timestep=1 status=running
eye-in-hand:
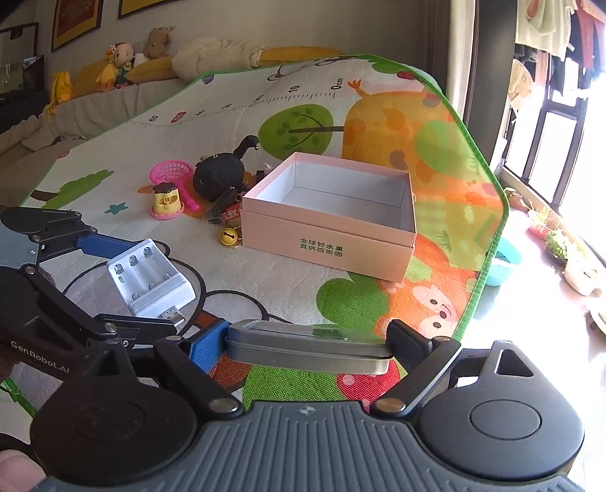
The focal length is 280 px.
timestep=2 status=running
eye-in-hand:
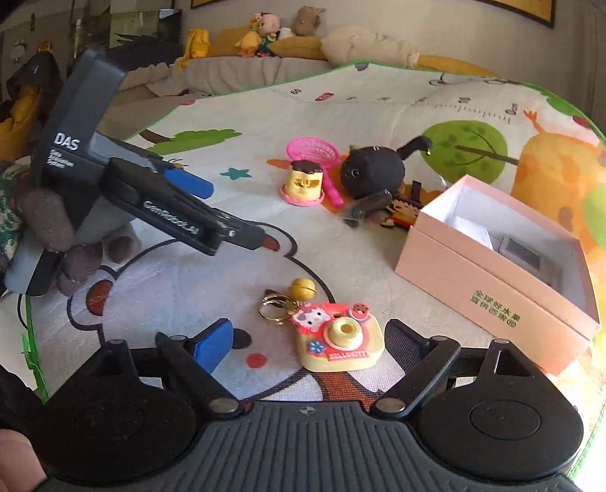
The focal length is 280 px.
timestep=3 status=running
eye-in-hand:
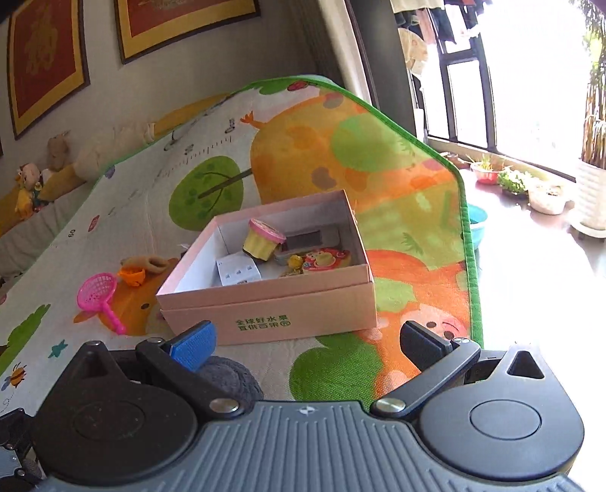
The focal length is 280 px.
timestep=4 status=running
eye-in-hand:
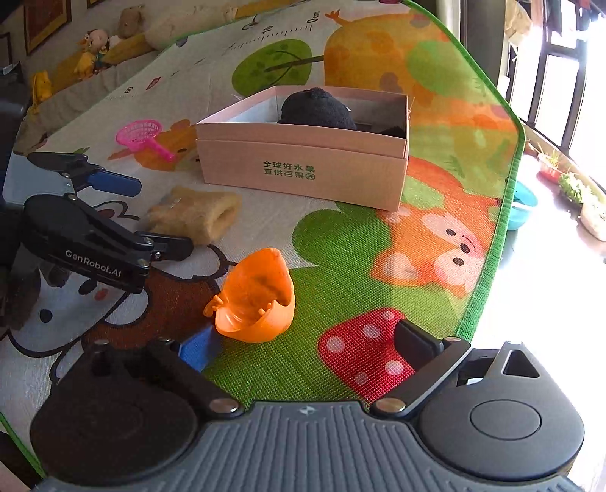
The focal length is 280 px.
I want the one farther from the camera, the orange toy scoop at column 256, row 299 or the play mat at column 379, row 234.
Farther: the play mat
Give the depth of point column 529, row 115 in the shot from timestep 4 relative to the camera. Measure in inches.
84.0 in from the camera.
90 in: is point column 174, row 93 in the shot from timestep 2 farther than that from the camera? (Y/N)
N
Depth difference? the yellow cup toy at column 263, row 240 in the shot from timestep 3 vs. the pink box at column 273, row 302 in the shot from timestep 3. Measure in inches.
5.3 in farther.
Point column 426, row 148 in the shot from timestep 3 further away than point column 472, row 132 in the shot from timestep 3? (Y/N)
N
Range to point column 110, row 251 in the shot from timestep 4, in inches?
Close to 4.9 in.
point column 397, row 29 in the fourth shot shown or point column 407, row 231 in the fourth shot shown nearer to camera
Closer: point column 407, row 231 in the fourth shot shown
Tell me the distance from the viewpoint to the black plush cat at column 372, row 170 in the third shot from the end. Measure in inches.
Somewhere near 13.2 in.
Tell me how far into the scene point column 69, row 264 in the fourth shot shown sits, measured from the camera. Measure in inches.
The camera is 4.3 in from point column 69, row 264 in the fourth shot shown.
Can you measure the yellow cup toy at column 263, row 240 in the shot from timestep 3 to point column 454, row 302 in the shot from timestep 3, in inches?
About 9.5 in.
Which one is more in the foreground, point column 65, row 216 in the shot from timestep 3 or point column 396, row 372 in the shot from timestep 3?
Point column 396, row 372 in the shot from timestep 3 is closer to the camera.
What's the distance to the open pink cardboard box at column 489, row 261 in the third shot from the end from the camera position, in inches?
It's 7.6 in away.
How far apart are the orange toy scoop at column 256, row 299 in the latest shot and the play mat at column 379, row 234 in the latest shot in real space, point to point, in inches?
roughly 5.0 in
